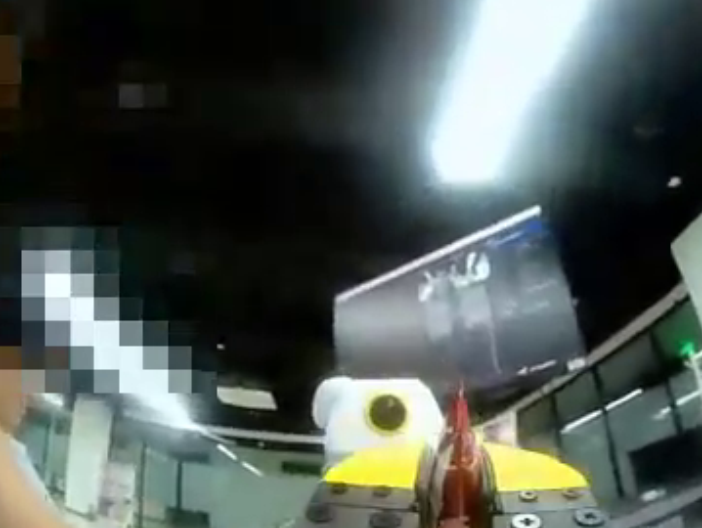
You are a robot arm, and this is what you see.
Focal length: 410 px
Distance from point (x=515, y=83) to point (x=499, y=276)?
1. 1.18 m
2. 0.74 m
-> 1
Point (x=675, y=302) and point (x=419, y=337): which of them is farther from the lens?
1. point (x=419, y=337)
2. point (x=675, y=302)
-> 2
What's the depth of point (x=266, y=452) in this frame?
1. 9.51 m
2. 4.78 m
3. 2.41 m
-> 2
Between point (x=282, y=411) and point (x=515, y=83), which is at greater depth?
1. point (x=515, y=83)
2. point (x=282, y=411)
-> 2
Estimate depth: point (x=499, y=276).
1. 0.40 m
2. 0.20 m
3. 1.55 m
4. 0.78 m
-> 4
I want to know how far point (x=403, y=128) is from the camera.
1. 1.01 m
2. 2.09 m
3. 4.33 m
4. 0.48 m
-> 2
